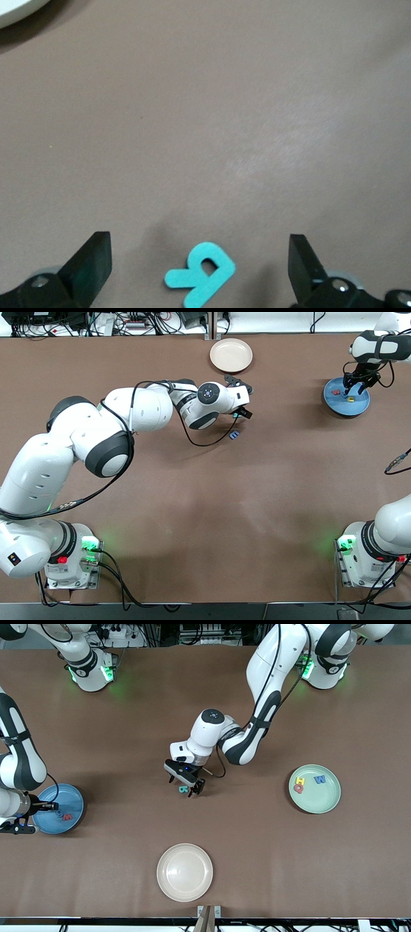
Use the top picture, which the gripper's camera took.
up-down alignment to the teal letter at (x=201, y=276), tool frame	Down: 1.3 centimetres.
hand lateral shift for the teal letter at (x=201, y=276)	Right: 0.1 centimetres.
